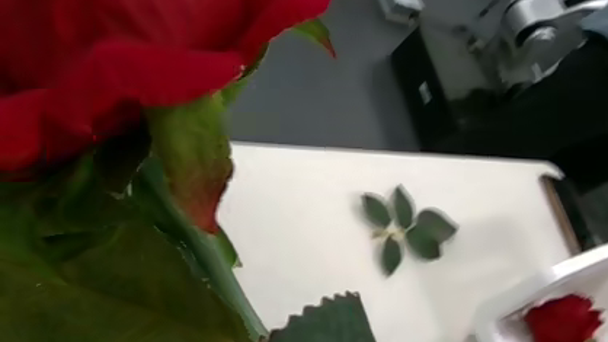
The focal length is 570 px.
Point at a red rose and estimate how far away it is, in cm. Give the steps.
Position in the image: (566, 325)
Edge pixels: (533, 335), (601, 314)
Apparent size = √((601 - 533)² + (335 - 314)²) = 71 px
Actual size ≈ 8.2 cm
Distance from the camera = focal length × actual size / apparent size = 570 × 8.2 / 71 = 65.8 cm
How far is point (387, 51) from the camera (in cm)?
237.6
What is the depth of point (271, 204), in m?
0.541
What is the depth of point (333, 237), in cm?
56.9
